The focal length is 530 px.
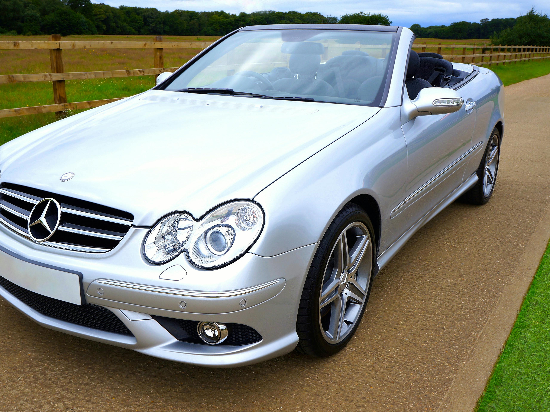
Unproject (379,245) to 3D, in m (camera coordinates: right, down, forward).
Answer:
(0.53, 0.20, 2.72)

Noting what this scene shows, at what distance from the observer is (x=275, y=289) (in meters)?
1.93

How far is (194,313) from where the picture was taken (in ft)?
5.96

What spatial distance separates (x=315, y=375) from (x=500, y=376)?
0.80m

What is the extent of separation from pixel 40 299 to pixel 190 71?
214 centimetres

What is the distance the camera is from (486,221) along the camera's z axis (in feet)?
14.6

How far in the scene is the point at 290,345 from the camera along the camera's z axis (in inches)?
82.6

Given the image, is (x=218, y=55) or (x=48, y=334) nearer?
(x=48, y=334)

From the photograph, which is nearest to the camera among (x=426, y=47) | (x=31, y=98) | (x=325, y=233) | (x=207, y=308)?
(x=207, y=308)

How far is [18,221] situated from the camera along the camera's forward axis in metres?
2.18

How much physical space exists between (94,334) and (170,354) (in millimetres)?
324

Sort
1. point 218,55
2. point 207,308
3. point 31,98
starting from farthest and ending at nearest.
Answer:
point 31,98 → point 218,55 → point 207,308

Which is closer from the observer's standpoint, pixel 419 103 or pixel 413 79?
pixel 419 103

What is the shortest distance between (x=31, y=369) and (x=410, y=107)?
7.55ft

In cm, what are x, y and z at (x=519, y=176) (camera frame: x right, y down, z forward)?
(265, -32, 588)

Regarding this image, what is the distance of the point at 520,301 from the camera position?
3.04 m

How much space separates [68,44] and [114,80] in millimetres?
6689

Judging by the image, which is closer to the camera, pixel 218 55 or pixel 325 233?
pixel 325 233

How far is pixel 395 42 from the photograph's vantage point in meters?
3.32

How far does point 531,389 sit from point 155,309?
5.26 ft

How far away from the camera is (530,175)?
5.94 meters

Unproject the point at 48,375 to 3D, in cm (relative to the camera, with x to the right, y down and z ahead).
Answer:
(-98, 73, 222)

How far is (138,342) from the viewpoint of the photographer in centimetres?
194
